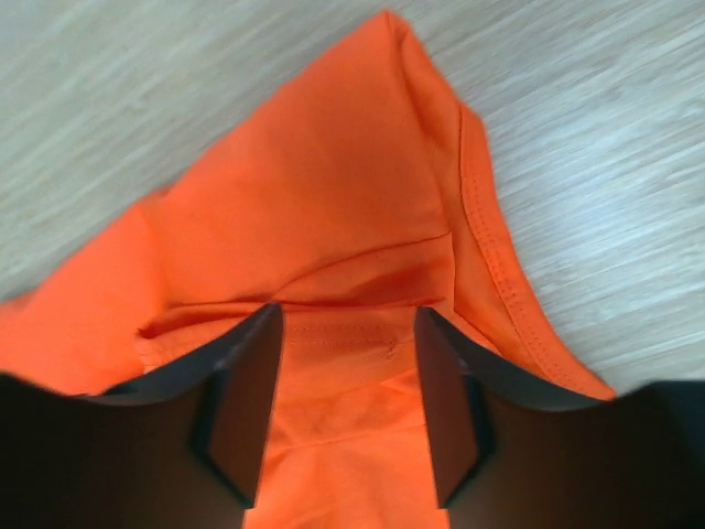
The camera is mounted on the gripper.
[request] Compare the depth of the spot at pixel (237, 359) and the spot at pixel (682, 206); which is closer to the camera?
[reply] the spot at pixel (237, 359)
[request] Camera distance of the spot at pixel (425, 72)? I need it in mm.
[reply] about 169 mm
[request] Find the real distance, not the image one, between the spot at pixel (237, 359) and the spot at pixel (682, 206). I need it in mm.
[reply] about 178 mm
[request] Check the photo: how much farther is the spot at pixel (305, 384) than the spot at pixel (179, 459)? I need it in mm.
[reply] about 133 mm
